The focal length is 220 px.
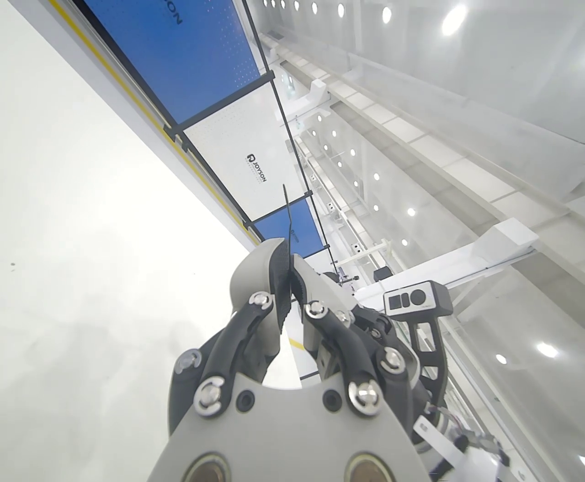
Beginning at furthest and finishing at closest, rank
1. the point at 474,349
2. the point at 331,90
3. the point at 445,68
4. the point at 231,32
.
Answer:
the point at 331,90
the point at 474,349
the point at 445,68
the point at 231,32

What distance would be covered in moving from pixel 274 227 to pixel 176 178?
2601 mm

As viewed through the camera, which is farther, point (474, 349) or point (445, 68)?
point (474, 349)

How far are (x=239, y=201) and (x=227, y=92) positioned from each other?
1.12 meters

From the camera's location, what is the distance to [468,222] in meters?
4.31

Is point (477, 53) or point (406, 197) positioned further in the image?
point (406, 197)

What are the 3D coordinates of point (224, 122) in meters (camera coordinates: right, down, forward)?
(-0.608, -1.259, 1.937)

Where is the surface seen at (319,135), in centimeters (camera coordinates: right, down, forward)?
(122.0, -460.5, 792.1)

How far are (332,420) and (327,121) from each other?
361.19 inches

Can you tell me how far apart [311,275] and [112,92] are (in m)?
2.08

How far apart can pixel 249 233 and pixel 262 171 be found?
0.94 meters

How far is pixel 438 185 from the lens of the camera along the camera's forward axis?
4706 millimetres

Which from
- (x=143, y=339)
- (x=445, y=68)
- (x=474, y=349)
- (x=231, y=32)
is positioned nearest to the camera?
(x=143, y=339)

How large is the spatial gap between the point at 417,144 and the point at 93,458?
610.4cm

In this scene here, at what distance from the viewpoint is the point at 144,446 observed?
0.556ft

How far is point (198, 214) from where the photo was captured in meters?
0.44

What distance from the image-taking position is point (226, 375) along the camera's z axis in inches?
2.75

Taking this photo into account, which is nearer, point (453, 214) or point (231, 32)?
point (231, 32)

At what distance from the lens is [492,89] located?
3.28m

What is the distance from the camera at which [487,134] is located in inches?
143.81

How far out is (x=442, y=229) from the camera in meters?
4.81

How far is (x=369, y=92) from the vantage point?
19.098 ft

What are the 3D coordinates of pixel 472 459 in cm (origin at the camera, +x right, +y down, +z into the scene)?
(12.4, 13.8, 12.9)
